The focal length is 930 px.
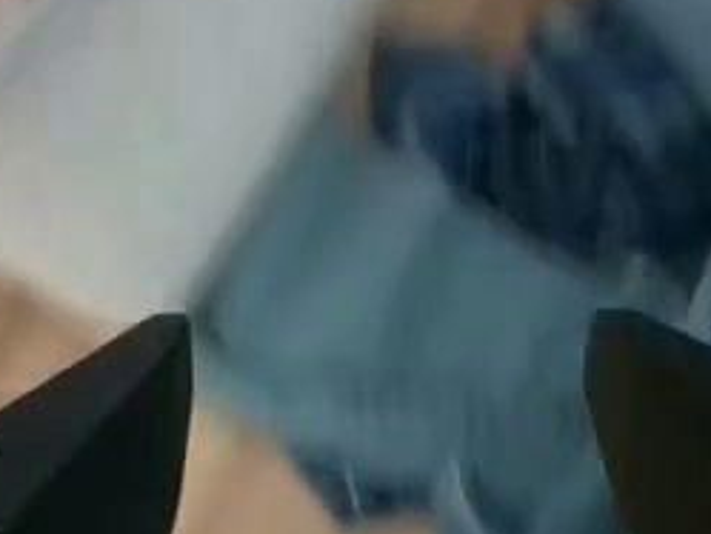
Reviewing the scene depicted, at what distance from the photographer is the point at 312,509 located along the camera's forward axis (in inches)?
14.44

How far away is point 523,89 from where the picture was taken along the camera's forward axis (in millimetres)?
393

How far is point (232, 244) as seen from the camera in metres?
0.38

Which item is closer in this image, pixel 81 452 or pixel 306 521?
pixel 81 452

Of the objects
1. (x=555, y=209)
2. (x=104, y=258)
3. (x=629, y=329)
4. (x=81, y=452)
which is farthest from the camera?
(x=555, y=209)

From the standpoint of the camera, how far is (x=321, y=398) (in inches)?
14.18

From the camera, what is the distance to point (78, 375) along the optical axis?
87mm

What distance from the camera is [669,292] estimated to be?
36.9cm

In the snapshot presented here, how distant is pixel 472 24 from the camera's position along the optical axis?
441 mm

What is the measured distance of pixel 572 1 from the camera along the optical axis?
0.45 meters

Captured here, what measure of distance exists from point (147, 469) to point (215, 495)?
290mm

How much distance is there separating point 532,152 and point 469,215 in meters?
0.04

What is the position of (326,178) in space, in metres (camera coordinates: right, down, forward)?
(-0.013, -0.038, 0.392)

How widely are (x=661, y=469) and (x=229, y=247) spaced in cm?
29.6

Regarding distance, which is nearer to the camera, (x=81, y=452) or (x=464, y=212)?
(x=81, y=452)

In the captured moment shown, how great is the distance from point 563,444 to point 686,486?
0.27 metres

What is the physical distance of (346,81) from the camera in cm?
40.6

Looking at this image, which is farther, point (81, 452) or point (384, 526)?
point (384, 526)

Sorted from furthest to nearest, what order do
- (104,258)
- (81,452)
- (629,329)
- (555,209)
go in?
(555,209) > (104,258) > (629,329) > (81,452)

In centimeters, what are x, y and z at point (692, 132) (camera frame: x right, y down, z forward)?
(13.2, -5.3, 37.2)

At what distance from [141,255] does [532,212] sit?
0.560ft

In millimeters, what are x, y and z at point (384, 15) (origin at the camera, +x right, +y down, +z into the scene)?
(13, -120, 438)
